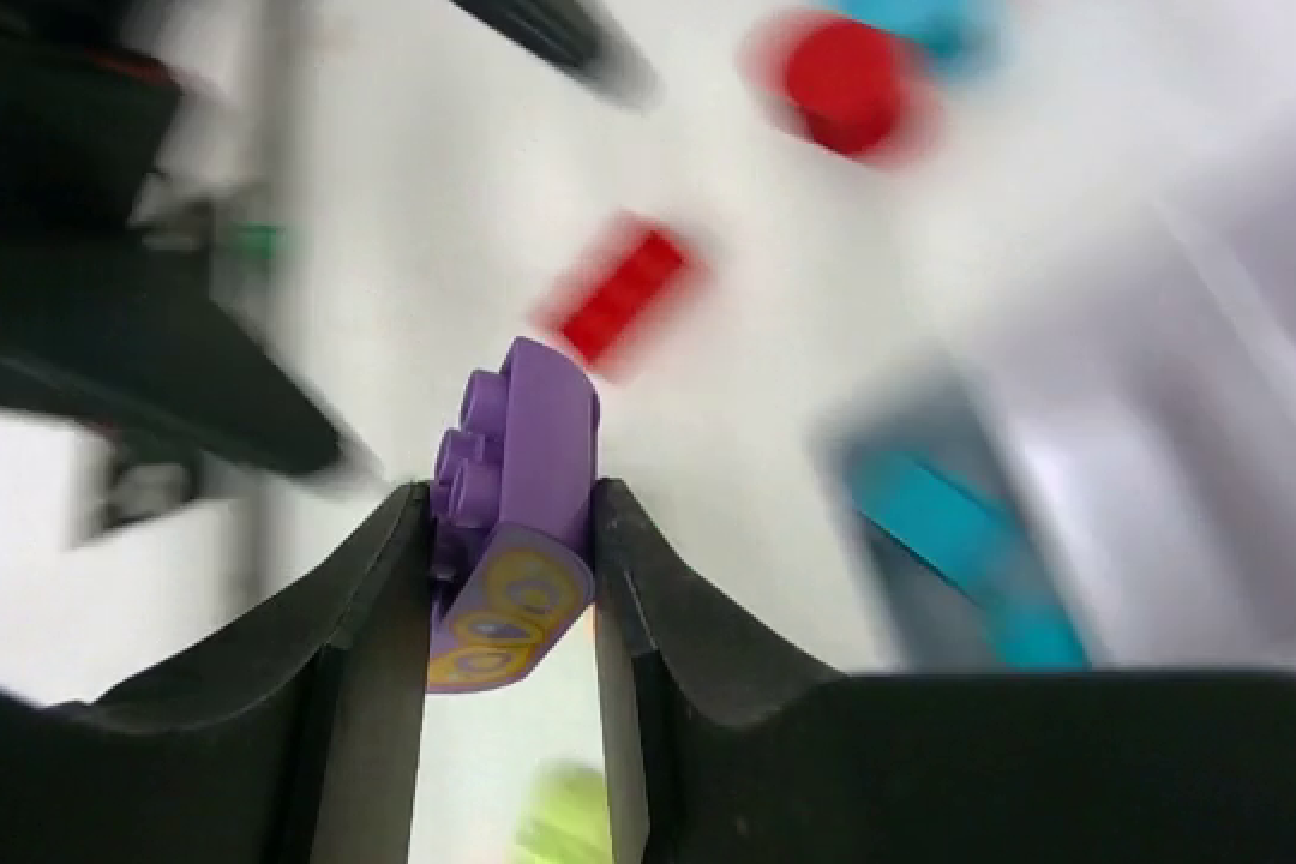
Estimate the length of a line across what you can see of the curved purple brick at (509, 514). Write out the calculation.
Actual size ≈ 2.2 cm
Edges: (435, 514), (589, 514)
Apparent size = 589 − 435 = 154 px
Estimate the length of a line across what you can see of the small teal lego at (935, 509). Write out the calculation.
Actual size ≈ 2.1 cm
Edges: (909, 550), (954, 482)
Apparent size = √((954 − 909)² + (550 − 482)²) = 82 px
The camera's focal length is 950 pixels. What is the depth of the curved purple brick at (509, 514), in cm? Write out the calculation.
Depth = focal length × actual size / apparent size = 950 × 2.2 / 154 = 13.6 cm
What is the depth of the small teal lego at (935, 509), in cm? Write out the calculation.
Depth = focal length × actual size / apparent size = 950 × 2.1 / 82 = 24.3 cm
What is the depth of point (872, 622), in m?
0.307
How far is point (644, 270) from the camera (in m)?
0.393
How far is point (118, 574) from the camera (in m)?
0.509
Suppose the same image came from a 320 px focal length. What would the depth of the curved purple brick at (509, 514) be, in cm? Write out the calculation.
Depth = focal length × actual size / apparent size = 320 × 2.2 / 154 = 4.6 cm
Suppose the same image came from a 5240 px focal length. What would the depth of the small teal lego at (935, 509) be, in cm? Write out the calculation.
Depth = focal length × actual size / apparent size = 5240 × 2.1 / 82 = 134.2 cm
